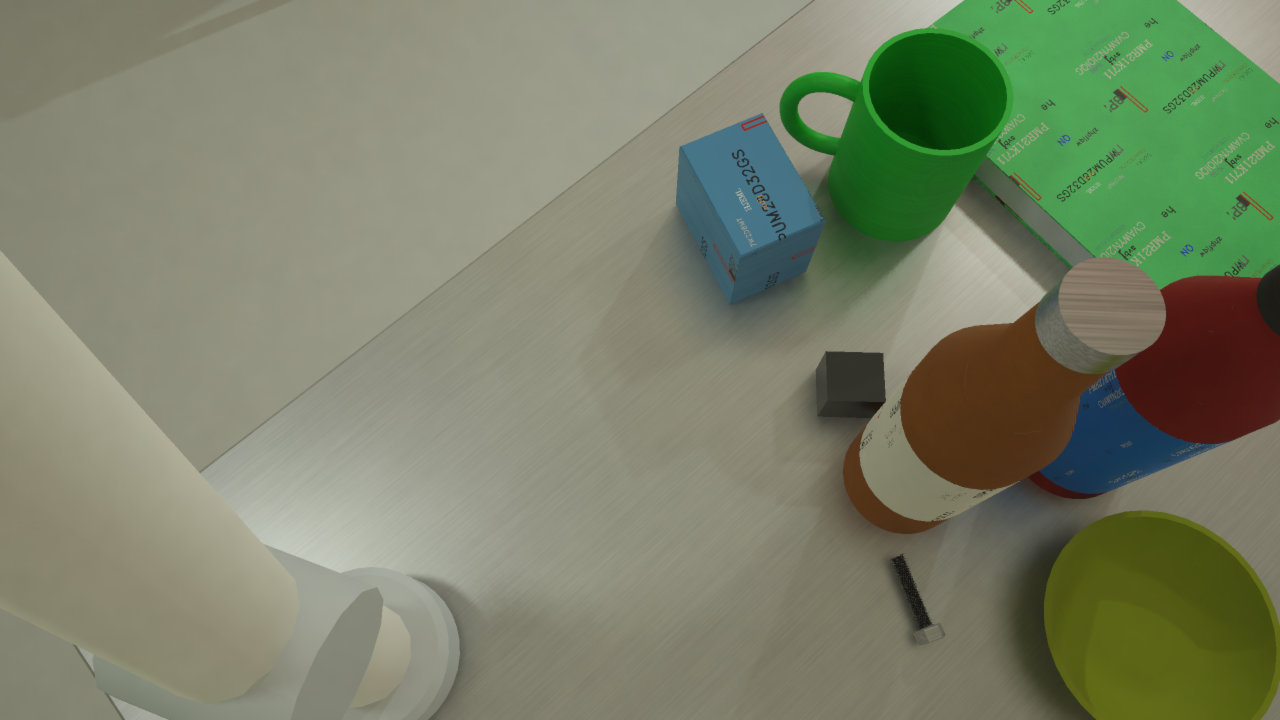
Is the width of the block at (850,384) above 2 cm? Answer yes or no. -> Yes
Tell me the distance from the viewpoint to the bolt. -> 45.3 cm
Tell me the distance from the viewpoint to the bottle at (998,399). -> 31.7 cm
